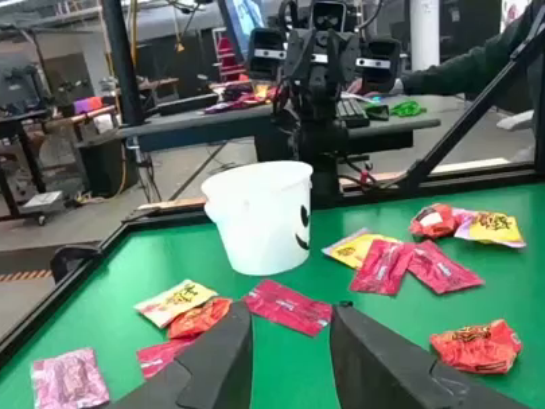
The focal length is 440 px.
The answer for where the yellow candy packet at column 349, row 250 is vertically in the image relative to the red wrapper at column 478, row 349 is up.
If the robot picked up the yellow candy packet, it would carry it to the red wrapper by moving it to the right in the frame.
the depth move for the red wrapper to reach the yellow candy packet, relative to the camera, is farther
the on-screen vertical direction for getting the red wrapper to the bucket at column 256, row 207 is up
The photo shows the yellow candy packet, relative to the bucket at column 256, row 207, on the right.
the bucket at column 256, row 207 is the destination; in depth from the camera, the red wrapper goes farther
